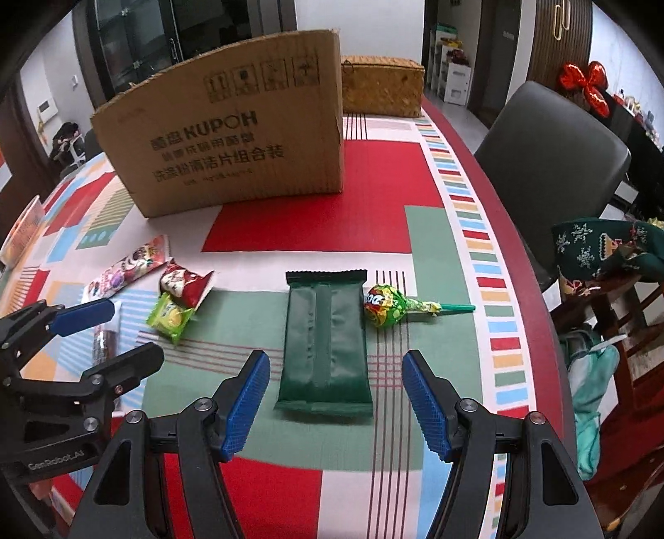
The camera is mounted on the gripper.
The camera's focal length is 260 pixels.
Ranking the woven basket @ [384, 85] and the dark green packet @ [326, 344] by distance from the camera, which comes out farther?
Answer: The woven basket
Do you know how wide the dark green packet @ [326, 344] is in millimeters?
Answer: Approximately 47 mm
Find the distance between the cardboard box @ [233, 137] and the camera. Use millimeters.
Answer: Approximately 166 mm
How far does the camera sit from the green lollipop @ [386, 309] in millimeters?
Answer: Approximately 140 mm
